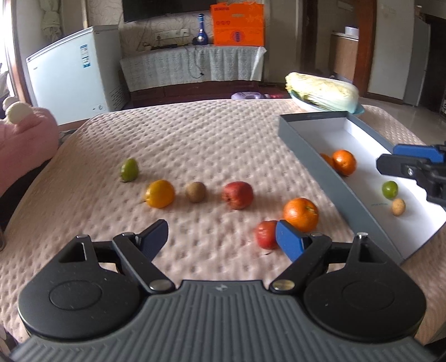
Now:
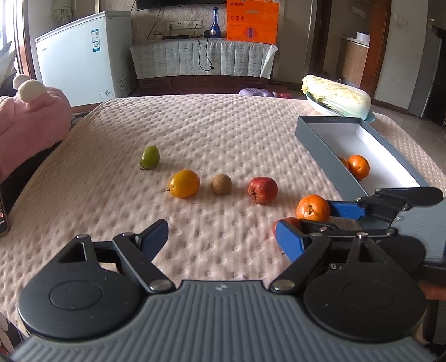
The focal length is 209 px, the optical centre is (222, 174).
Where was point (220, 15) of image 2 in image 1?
[206, 21]
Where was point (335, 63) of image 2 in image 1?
[326, 60]
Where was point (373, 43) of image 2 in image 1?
[362, 35]
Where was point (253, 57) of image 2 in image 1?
[242, 61]
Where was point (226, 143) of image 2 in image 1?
[205, 150]
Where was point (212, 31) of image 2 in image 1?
[200, 37]
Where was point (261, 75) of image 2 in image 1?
[251, 78]
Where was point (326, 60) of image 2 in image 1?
[318, 58]
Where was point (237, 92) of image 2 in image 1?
[227, 97]
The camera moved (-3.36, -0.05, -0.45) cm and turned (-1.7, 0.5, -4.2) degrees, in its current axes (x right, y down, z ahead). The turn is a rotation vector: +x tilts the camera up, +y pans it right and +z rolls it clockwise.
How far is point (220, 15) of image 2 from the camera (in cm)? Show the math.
Match in image 1: (206, 21)
Lens distortion: too large to triangulate
Depth by eye ≈ 152.4 cm
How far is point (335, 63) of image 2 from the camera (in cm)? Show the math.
Match in image 1: (326, 60)
Lens distortion: too large to triangulate
Depth by eye ≈ 284.1 cm
